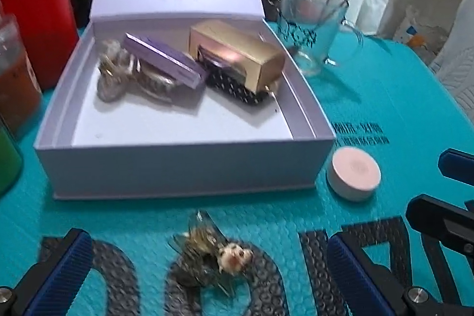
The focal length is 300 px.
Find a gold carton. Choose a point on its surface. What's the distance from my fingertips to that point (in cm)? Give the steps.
Where the fingertips would meet: at (206, 224), depth ≈ 13.1 cm
Gold carton: at (255, 58), depth ≈ 27.1 cm
Ahead = object depth − fingertip depth = 27.1 − 13.1 = 14.0 cm
Right of the fingertips ≈ 4.7 cm
Down from the fingertips ≈ -11.9 cm
Straight-line distance = √(ahead² + right² + down²) = √(14.0² + 4.7² + (-11.9)²) = 19.0 cm
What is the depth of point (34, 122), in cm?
27.2
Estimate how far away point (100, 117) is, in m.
0.286
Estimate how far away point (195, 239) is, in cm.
18.2
